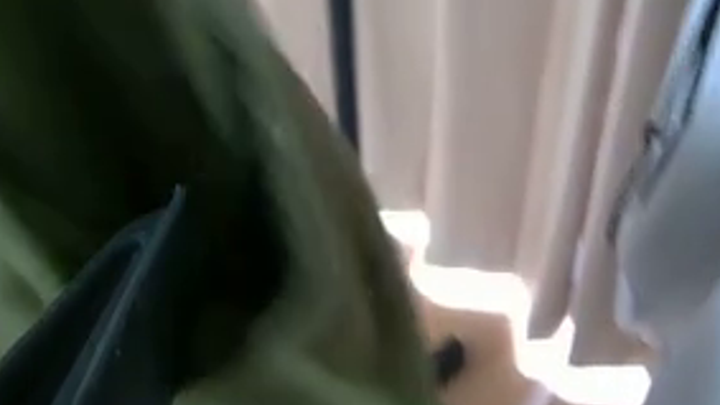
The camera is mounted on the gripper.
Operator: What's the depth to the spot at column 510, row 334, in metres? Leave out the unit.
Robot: 1.158
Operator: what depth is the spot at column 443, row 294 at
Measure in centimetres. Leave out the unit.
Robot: 120.9
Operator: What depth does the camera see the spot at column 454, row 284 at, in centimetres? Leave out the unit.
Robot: 121.7
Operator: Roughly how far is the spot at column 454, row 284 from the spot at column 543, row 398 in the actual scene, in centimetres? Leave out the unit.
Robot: 22.6
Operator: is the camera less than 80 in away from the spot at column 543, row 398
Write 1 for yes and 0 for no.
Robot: 1
